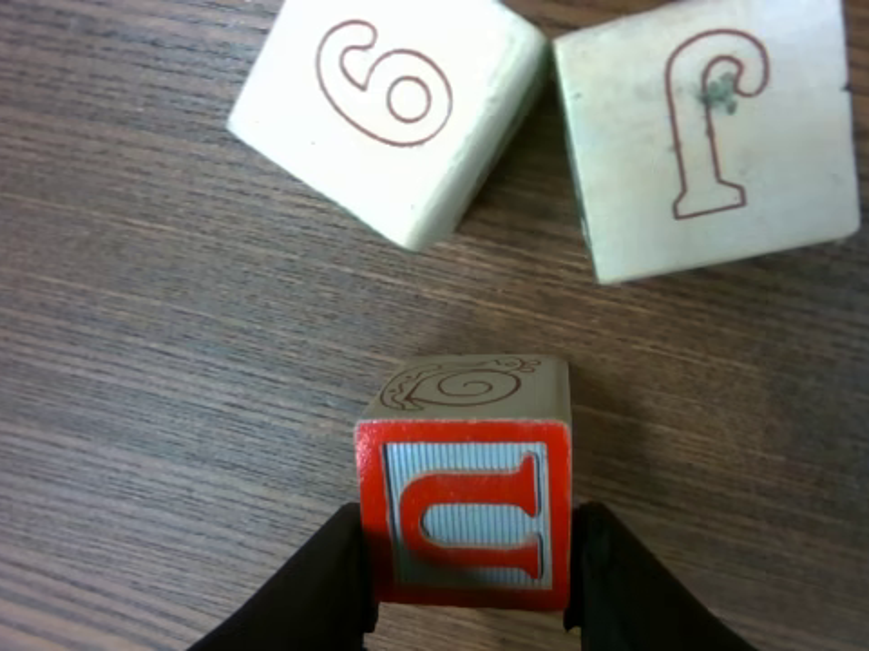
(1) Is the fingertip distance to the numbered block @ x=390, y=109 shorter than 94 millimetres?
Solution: Yes
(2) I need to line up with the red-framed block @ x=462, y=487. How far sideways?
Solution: The off-center distance of the red-framed block @ x=462, y=487 from the gripper centerline is 1 millimetre to the left.
